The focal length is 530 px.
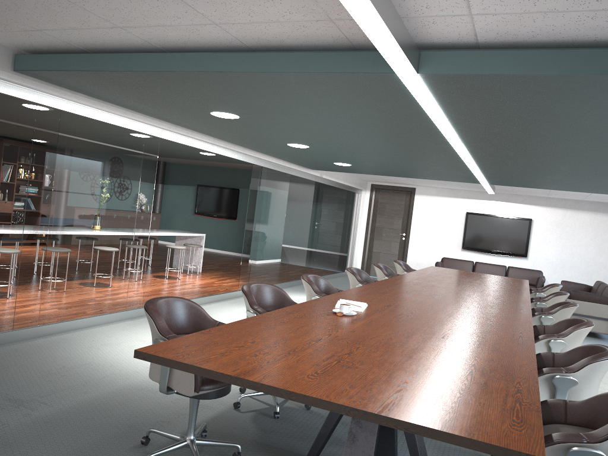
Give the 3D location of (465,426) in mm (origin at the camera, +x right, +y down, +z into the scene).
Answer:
(476, 584, 1549)

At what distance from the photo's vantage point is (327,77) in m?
2.90

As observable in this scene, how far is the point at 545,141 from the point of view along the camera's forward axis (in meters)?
3.99

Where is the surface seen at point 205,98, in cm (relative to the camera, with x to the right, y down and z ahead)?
(-73, -96, 389)

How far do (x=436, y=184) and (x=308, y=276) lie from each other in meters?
7.04

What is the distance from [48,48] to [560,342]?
4.03 meters

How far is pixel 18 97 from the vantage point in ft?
12.9

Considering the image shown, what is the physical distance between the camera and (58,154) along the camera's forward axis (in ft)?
14.2

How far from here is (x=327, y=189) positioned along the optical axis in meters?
10.1

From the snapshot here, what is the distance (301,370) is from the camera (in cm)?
191

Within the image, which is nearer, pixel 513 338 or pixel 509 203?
pixel 513 338

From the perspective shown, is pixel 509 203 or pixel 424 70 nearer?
pixel 424 70

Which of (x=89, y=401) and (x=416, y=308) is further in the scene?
(x=416, y=308)

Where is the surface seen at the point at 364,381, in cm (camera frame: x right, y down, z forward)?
(21, 54, 187)

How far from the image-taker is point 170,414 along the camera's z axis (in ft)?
10.2

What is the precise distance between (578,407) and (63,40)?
349cm

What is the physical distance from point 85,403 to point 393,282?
9.97 feet

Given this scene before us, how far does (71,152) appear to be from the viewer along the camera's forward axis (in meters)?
4.44

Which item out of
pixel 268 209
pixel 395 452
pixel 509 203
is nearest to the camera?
pixel 395 452

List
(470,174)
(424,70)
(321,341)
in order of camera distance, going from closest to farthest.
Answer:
1. (321,341)
2. (424,70)
3. (470,174)

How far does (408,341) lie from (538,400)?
79 centimetres

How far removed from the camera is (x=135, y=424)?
9.58 feet

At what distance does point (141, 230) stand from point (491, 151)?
11.5 feet
